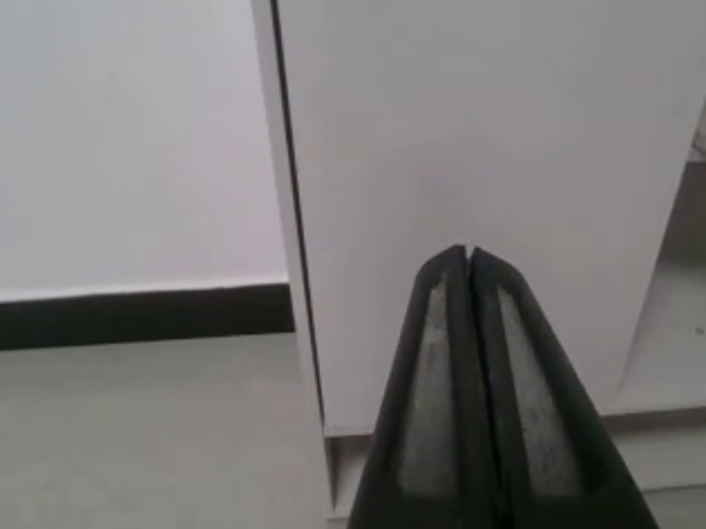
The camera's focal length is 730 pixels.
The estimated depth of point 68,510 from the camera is 64 centimeters.
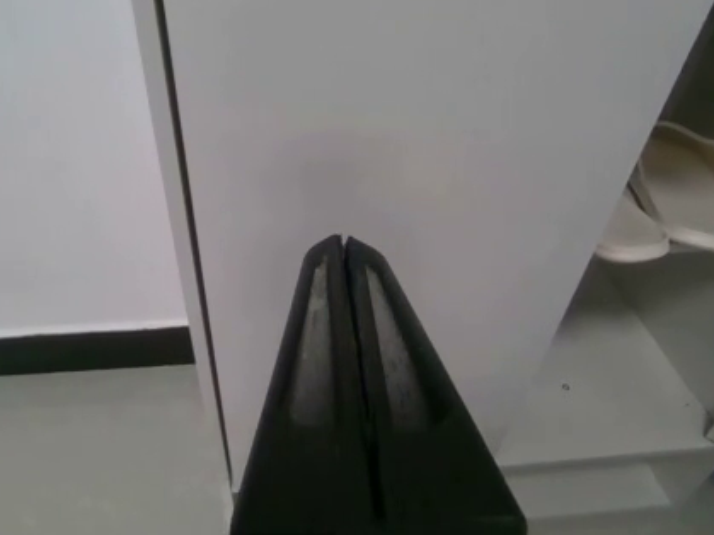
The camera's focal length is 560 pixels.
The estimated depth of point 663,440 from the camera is 52 centimeters.
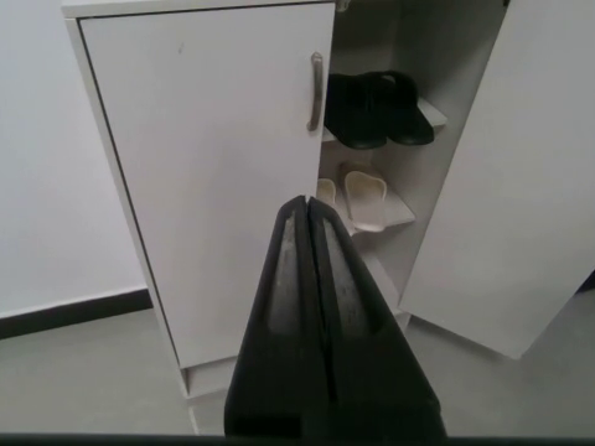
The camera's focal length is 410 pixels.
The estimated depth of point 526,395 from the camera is 84 centimeters.
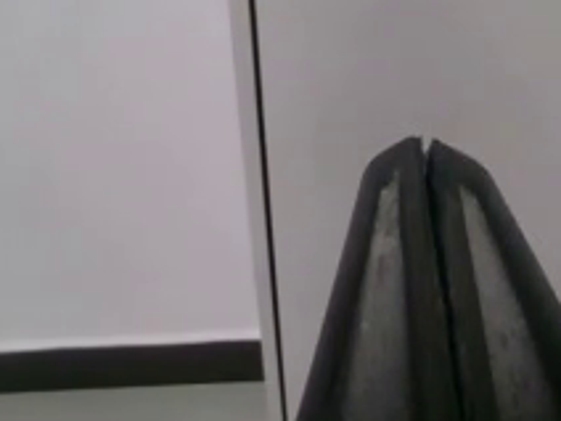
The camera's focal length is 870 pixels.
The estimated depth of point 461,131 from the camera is 40 centimeters.
